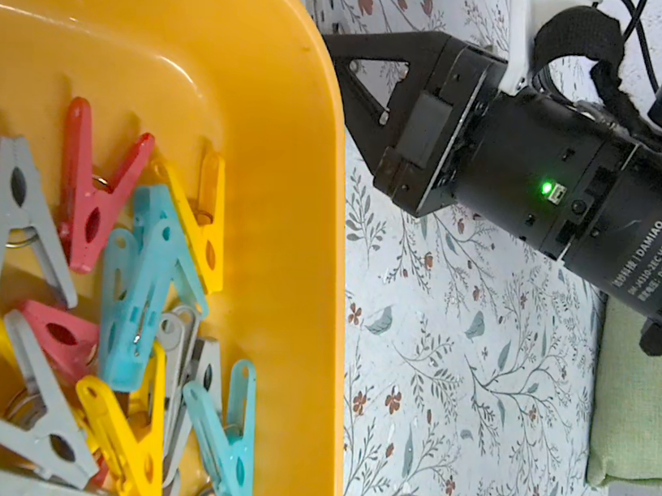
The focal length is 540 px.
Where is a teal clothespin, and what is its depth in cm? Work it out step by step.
Pixel: (151, 265)
Edge pixels: (102, 287), (202, 290)
Span in the image = √((202 - 102)² + (290 - 287)²) = 100 px
Physical span ≈ 3.9 cm
Distance = focal length · physical span / span in the image = 540 · 3.9 / 100 = 21.1 cm
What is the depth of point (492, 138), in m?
0.22
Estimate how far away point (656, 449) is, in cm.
62.4
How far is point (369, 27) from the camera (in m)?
0.33
